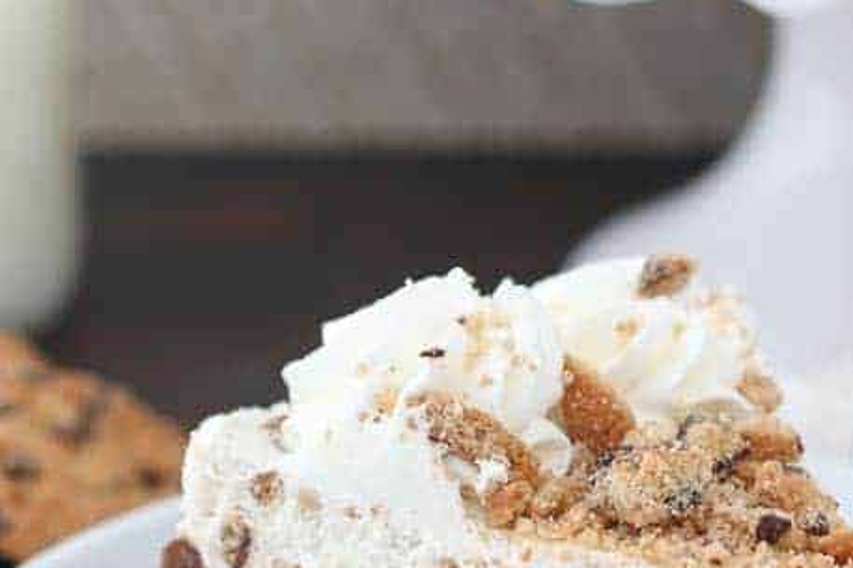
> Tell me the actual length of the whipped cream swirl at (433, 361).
3.6cm.
